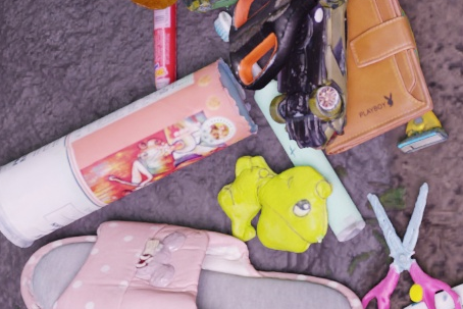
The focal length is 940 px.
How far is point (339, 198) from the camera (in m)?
0.766
